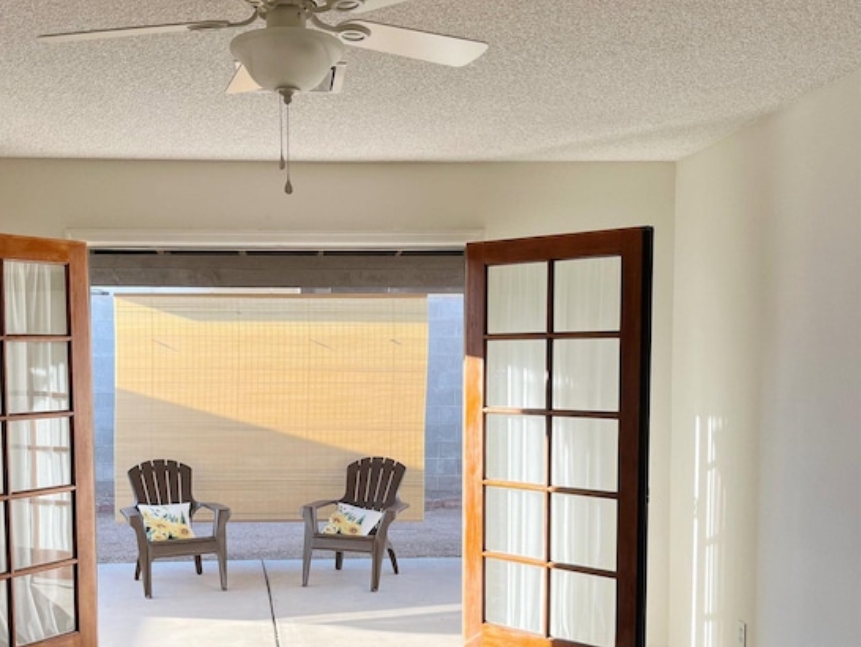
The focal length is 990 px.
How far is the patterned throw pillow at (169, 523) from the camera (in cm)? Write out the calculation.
Opposite edges: (142, 522), (191, 522)
Real size: about 34.3 cm
Apparent size = 191 - 142 = 49 px
Distance = focal length * real size / apparent size = 990 * 34.3 / 49 = 693.0 cm
